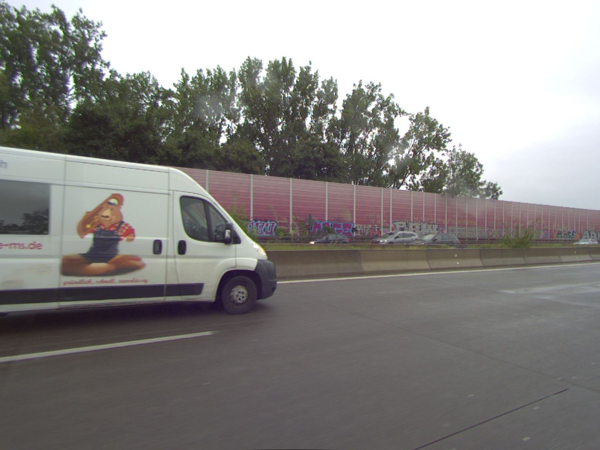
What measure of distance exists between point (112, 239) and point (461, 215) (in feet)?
158

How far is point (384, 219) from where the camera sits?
40.8 meters

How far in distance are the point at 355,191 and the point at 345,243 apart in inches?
975

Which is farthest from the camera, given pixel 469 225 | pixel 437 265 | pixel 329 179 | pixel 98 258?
pixel 469 225

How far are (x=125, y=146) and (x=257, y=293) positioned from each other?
89.1ft

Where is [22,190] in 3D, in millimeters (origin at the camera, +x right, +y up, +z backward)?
(-3687, 443, -4866)

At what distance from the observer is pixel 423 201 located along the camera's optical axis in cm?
4400

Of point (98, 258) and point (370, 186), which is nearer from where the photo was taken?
point (98, 258)

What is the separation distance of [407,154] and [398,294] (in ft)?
147

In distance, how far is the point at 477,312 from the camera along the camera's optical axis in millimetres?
6836

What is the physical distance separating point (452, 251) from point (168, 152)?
2475cm

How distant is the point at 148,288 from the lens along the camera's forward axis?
5692 mm

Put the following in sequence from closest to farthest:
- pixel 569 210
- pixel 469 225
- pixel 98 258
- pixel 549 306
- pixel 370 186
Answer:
pixel 98 258 < pixel 549 306 < pixel 370 186 < pixel 469 225 < pixel 569 210

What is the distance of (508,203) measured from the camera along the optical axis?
174 feet

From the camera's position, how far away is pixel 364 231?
129 feet

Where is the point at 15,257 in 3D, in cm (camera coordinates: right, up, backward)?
(-371, -41, -476)

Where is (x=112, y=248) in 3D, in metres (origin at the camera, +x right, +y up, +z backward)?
(-2.77, -0.33, -5.42)

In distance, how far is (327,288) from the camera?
29.6 feet

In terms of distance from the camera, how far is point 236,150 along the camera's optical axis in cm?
3648

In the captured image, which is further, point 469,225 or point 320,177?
point 469,225

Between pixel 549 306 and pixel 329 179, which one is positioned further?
pixel 329 179

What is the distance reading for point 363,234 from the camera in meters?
38.0

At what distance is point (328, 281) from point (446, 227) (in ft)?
132
